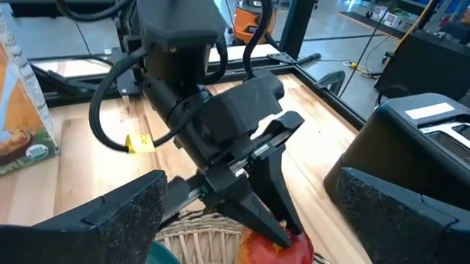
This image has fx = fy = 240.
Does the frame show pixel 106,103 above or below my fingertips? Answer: above
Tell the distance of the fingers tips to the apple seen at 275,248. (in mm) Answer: 123 mm
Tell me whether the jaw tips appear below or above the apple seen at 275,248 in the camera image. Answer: above
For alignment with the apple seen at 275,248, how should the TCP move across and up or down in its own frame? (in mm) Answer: right by 25 mm, down by 105 mm
